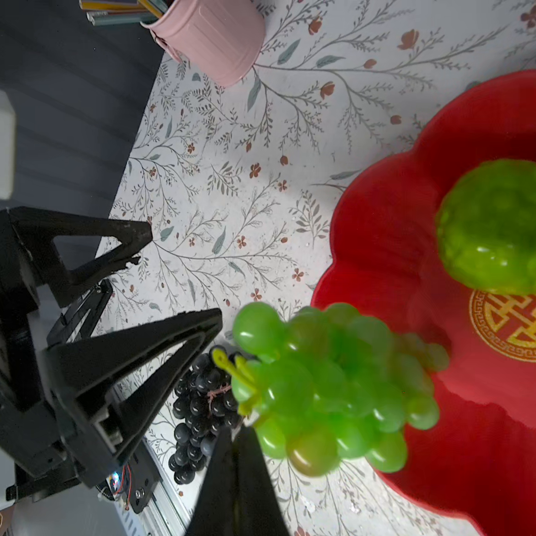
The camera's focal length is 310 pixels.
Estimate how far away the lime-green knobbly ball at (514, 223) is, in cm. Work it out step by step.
Real size ≈ 6.8 cm
Edge pixels: (514, 160), (514, 294)
Size in pixels = 294 - 160 = 134 px
Depth = focal length × real size / size in pixels = 310 × 6.8 / 134 = 15.7 cm
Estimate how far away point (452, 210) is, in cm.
17.8
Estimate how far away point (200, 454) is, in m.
0.343
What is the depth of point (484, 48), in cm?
23.0
